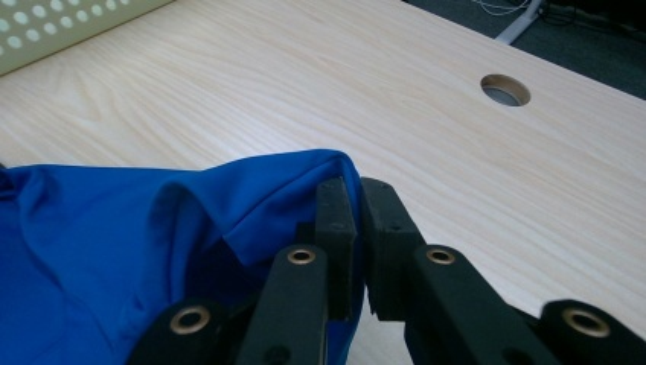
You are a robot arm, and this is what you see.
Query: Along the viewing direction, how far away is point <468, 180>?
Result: 26.1 cm
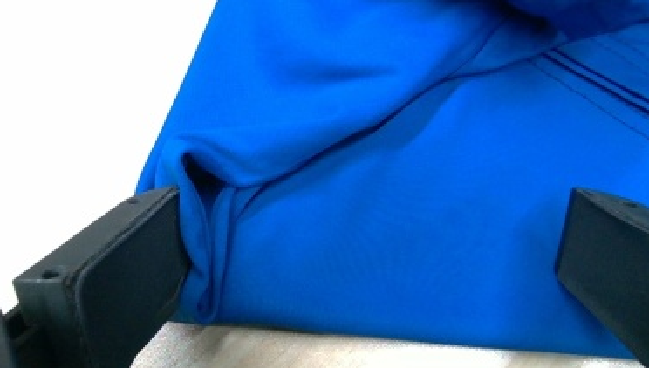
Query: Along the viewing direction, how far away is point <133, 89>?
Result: 13.0 cm
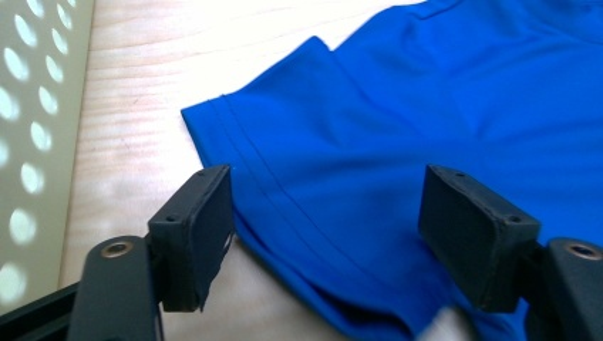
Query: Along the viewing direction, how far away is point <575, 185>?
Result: 13.3 cm
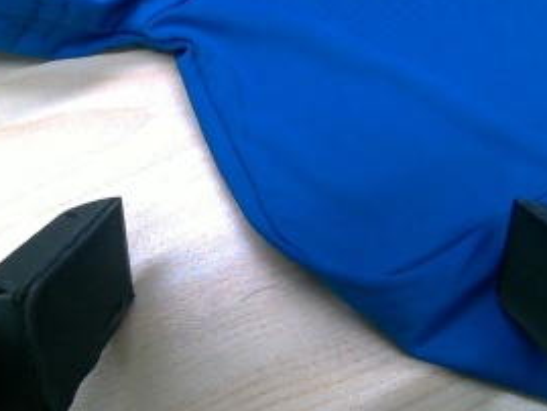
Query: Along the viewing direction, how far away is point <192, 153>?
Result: 12.0 cm
